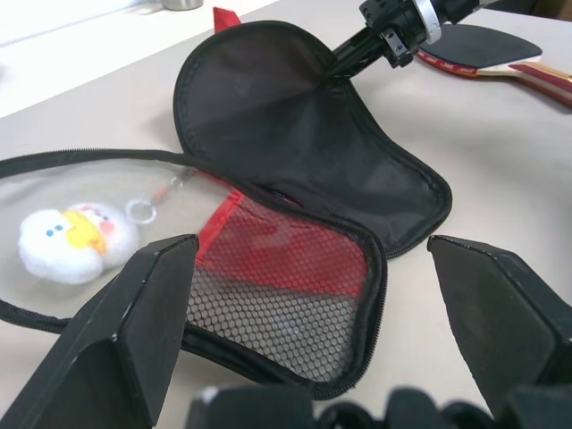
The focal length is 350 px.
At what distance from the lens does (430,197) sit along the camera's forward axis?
0.270 meters

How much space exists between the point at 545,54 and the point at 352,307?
1.663 feet

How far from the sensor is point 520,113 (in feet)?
1.215

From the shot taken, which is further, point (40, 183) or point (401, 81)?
point (401, 81)

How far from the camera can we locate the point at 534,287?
0.221 feet

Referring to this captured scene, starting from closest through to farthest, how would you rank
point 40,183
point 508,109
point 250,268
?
point 250,268, point 40,183, point 508,109

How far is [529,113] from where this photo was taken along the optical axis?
1.215ft

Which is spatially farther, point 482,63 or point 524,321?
point 482,63

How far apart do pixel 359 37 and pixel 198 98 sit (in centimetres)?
15.7

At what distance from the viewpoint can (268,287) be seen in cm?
20.1

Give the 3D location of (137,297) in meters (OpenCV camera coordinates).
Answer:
(-0.027, 0.015, 0.065)

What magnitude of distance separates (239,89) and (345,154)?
112 millimetres

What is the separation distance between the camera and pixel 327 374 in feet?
0.533

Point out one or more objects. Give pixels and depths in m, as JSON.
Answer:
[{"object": "small white-yellow duck charm", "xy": [77, 239], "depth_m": 0.206}]

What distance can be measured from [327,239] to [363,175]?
84 millimetres

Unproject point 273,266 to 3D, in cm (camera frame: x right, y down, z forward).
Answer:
(-0.7, 3.0, 21.3)

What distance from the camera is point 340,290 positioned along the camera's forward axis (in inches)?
7.86

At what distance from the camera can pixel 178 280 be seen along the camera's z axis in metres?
0.086
